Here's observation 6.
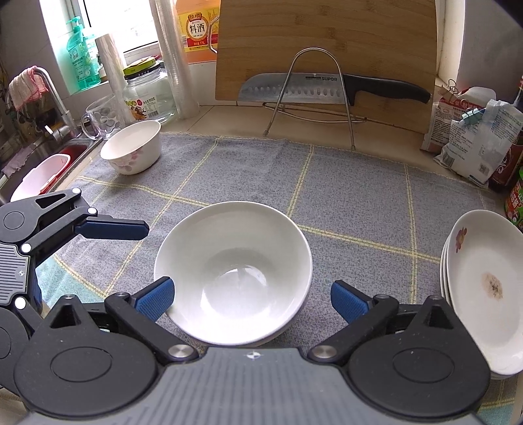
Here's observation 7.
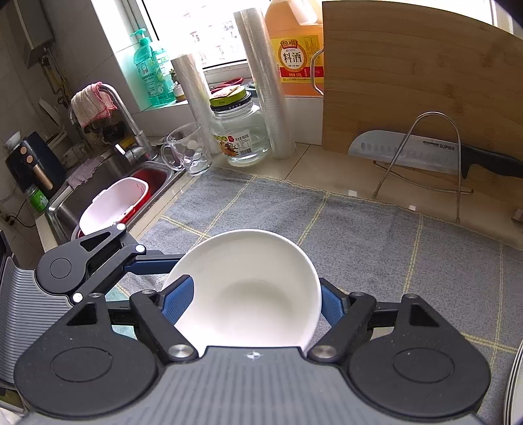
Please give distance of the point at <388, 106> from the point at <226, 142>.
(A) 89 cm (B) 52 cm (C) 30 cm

(C)

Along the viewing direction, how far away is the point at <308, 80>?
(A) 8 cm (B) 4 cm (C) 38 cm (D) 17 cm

(C)

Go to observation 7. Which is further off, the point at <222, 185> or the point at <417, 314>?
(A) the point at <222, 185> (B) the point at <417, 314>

(A)

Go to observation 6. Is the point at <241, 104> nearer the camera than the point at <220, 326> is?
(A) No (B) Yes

(A)

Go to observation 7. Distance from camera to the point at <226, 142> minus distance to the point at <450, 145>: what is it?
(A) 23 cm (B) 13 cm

(A)

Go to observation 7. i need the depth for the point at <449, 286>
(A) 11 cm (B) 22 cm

(B)

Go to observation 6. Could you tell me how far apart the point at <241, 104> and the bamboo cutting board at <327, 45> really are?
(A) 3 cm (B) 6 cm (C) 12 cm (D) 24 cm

(D)

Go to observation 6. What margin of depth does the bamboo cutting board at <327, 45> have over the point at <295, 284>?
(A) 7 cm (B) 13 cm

(B)

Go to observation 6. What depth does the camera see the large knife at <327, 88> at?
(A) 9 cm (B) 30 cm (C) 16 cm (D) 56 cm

(B)

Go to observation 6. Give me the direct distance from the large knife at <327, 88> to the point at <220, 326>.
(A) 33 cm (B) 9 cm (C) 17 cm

(A)

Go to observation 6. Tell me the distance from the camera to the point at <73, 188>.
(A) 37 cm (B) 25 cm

(A)

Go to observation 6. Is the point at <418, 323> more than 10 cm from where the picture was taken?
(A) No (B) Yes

(A)

